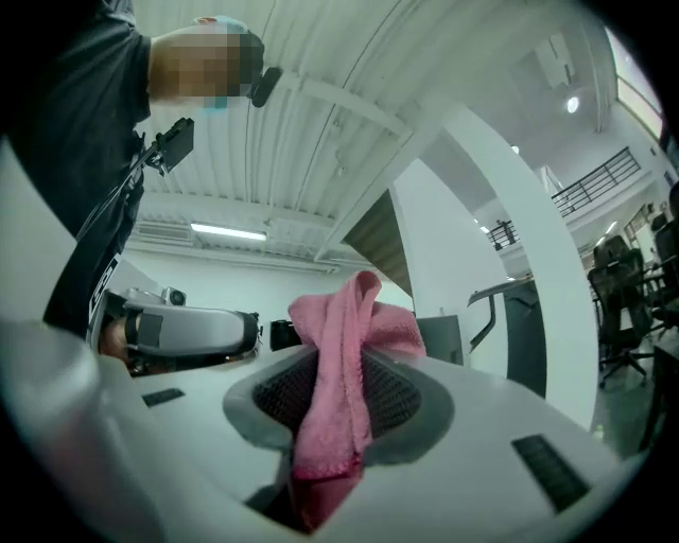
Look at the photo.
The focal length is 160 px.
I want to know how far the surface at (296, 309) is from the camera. 0.12 m
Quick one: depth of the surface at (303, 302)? 0.12 m
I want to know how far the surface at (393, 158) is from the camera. 1.39 m
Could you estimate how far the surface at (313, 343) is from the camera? 0.10 m
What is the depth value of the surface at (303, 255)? 3.84 m
